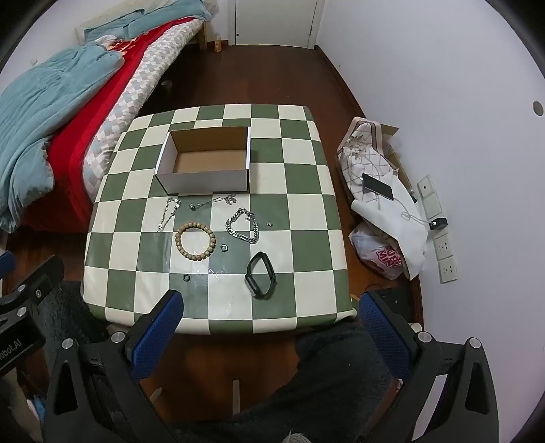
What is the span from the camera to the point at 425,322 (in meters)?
0.681

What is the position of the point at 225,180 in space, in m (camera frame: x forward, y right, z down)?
(0.383, -0.087, -0.097)

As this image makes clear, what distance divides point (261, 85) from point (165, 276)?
1474mm

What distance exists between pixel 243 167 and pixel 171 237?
0.696 feet

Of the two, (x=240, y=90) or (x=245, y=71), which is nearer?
(x=240, y=90)

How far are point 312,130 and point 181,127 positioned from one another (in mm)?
354

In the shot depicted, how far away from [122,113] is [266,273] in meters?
0.713

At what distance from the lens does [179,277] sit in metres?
0.351

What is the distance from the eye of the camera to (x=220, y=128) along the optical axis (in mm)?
398

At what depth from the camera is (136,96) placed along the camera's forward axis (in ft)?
1.805

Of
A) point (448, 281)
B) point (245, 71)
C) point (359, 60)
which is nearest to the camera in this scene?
point (448, 281)

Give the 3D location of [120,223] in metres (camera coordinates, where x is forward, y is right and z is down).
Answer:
(0.374, -0.332, -0.019)

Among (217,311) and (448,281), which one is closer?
(217,311)

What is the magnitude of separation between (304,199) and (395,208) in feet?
1.649

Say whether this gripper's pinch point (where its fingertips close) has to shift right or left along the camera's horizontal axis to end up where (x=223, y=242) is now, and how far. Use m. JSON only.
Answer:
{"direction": "left", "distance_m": 0.089}

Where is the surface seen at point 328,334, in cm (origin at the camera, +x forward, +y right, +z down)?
(36.2, 11.1, 19.8)

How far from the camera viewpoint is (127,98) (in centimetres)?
52.4

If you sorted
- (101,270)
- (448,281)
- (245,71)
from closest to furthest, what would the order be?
(101,270) < (448,281) < (245,71)

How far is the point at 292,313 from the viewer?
34.8cm

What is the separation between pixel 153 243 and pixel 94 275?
17.0 centimetres

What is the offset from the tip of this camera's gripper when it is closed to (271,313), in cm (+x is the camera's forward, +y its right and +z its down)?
(21.5, -0.1, 10.5)

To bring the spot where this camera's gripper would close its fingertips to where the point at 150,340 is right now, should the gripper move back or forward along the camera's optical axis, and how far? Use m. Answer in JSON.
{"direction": "back", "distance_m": 0.061}

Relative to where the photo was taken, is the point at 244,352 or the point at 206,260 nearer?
the point at 206,260

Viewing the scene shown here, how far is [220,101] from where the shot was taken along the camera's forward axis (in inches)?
45.75

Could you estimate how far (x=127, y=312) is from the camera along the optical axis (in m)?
0.312

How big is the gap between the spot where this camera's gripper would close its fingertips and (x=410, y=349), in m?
0.089

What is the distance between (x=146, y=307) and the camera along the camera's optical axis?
1.059 ft
